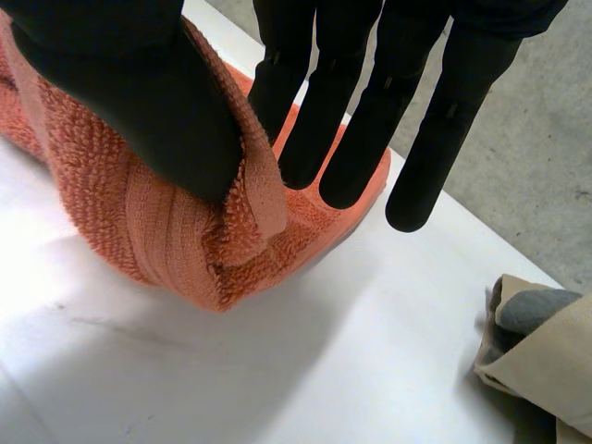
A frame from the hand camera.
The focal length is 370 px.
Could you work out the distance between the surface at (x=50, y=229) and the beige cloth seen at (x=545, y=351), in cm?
21.8 cm
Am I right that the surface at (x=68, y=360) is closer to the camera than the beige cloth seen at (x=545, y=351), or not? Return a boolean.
true
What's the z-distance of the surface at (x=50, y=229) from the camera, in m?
0.152 m
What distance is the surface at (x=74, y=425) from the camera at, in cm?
11.2 cm
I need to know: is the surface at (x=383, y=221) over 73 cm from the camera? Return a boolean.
false
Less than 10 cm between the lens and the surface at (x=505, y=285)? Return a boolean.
false
